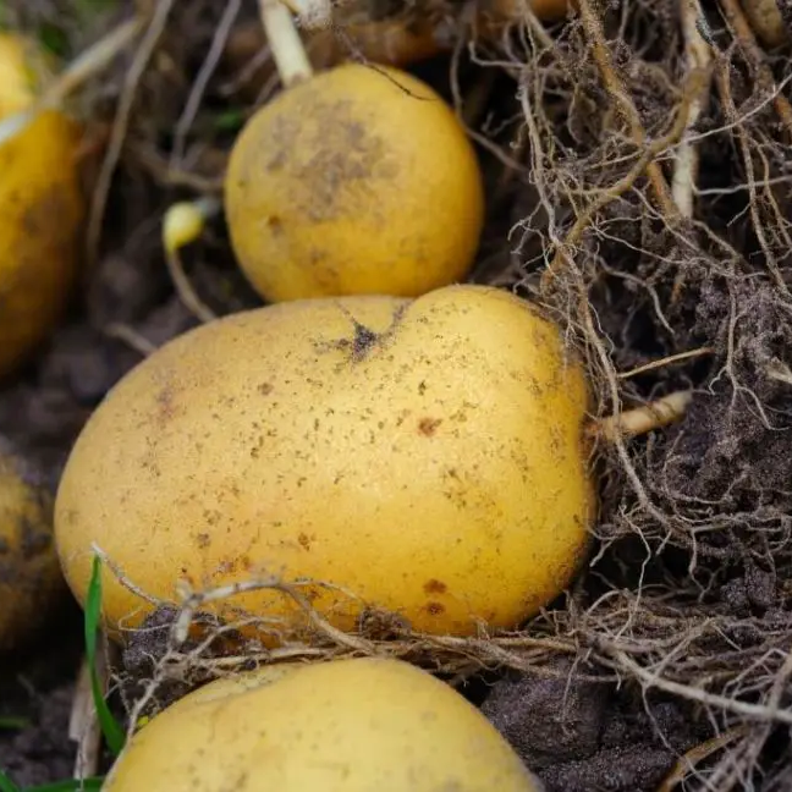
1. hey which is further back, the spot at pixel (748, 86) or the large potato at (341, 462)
The spot at pixel (748, 86)
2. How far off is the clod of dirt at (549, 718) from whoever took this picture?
Roughly 0.301m
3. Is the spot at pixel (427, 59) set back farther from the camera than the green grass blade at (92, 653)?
Yes
